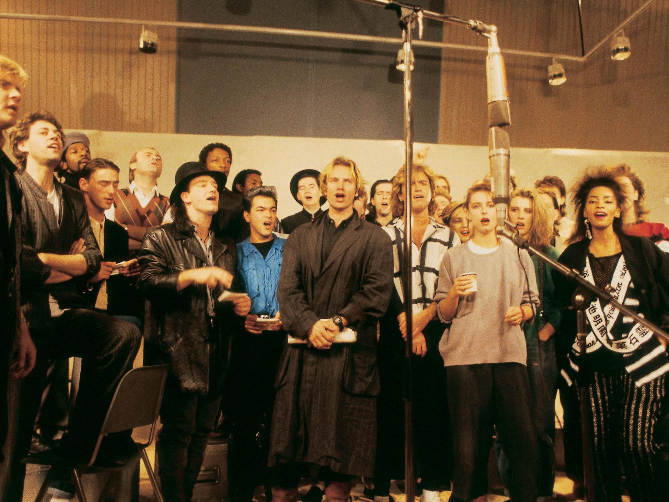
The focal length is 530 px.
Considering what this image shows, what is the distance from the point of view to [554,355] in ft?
9.53

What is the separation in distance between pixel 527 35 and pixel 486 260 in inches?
113

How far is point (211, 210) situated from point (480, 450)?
1772 mm

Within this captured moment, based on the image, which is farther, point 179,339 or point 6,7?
point 6,7

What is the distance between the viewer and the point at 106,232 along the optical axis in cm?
314

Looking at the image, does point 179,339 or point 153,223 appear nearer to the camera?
point 179,339

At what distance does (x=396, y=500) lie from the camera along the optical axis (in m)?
2.88

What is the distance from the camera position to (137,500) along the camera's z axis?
92.7 inches

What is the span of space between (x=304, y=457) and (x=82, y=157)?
2586mm

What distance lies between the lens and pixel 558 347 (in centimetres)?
294

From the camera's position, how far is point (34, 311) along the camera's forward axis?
7.22 feet

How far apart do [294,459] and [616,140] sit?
3.95 meters

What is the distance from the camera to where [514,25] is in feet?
15.2

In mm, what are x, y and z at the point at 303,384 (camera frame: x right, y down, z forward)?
(-141, 607, 2438)

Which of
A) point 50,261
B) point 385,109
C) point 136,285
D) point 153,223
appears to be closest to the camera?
point 50,261

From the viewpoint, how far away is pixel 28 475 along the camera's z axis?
7.43ft

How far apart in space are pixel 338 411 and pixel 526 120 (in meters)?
3.40

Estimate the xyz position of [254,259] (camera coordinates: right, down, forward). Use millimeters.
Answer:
(-435, 43, 2895)

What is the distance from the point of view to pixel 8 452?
6.83 feet

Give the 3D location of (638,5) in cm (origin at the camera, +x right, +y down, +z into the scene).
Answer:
(261, -210, 459)

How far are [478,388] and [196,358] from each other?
1.33 metres

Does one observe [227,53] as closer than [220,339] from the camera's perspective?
No

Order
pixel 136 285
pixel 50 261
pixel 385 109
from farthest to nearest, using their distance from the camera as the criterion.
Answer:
pixel 385 109 > pixel 136 285 > pixel 50 261
